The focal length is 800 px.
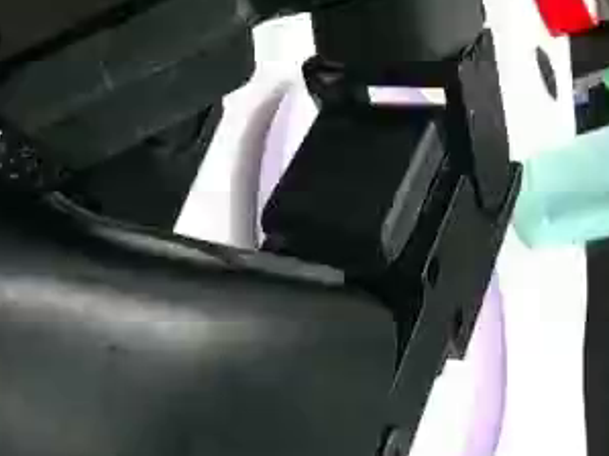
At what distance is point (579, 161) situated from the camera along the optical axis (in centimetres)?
52.7

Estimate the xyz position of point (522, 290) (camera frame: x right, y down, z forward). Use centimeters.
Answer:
(14.8, 4.3, 54.0)

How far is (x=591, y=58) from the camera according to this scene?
1457mm

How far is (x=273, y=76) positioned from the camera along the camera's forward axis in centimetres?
33.5

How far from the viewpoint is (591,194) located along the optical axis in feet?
1.687

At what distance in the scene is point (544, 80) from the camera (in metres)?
0.726

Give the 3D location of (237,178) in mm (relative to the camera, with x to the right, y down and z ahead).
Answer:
(-25, -19, 305)

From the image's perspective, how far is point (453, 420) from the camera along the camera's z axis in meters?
0.378

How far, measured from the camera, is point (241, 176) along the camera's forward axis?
0.307 m

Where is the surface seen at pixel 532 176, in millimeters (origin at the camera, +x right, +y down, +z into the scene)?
(159, -36, 544)

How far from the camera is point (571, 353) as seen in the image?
59.7cm

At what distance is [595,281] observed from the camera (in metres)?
0.968
